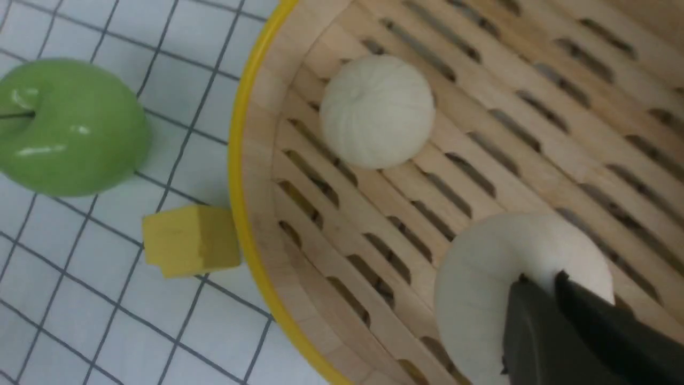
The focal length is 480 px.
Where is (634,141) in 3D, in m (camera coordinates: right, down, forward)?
(0.122, -0.026, 0.212)

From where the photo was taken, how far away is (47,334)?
35.5 centimetres

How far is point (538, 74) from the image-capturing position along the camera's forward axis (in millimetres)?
227

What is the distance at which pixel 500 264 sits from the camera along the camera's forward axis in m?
0.12

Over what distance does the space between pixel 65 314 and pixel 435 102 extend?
301 mm

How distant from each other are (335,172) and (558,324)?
0.17 m

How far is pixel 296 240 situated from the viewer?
0.25 m

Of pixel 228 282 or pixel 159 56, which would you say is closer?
pixel 228 282

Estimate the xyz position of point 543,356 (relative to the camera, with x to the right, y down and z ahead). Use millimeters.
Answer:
(33, 27, 84)

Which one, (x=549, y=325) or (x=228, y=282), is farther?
(x=228, y=282)

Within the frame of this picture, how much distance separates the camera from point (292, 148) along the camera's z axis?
253 mm

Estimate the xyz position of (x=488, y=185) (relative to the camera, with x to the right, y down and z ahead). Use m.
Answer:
(0.065, -0.008, 0.232)

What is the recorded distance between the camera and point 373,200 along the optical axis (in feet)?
0.79

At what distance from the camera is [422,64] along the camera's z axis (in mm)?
242

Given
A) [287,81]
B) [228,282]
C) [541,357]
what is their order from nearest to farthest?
[541,357] < [287,81] < [228,282]

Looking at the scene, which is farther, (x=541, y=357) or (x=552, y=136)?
(x=552, y=136)

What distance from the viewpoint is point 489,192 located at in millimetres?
232

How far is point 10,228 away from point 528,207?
1.264 feet

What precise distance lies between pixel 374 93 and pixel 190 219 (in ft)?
0.41

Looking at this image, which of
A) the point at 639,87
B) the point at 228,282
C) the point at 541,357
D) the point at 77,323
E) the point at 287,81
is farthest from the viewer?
the point at 77,323

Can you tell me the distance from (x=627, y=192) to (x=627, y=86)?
4.7cm

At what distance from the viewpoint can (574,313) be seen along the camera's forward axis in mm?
96

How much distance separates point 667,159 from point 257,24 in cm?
24.6
